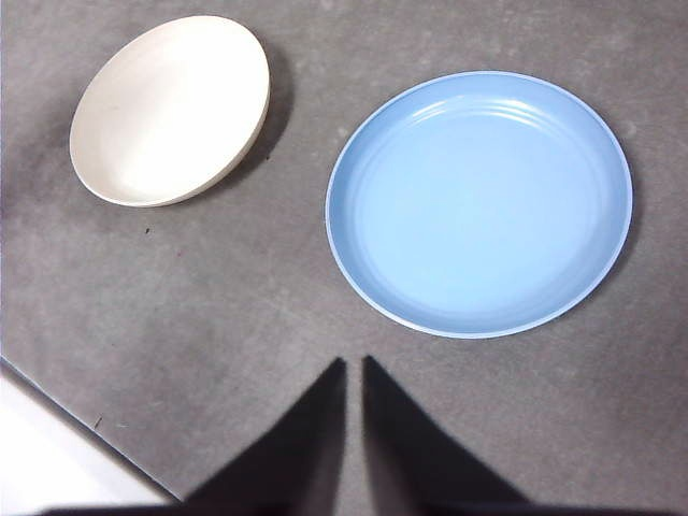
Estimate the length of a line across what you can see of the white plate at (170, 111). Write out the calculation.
Actual span: about 19.8 cm
Opposite edges: (93, 193), (253, 33)
Span in pixels = sqrt((253 - 93)^2 + (193 - 33)^2) = 226 px
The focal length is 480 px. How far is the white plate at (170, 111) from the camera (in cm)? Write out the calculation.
Distance = focal length * actual span / span in pixels = 480 * 19.8 / 226 = 42.1 cm
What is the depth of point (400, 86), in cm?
40.6
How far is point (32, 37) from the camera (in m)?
0.571
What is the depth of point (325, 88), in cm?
42.6
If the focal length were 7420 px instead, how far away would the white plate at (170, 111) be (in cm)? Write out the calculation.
Distance = focal length * actual span / span in pixels = 7420 * 19.8 / 226 = 650.1 cm
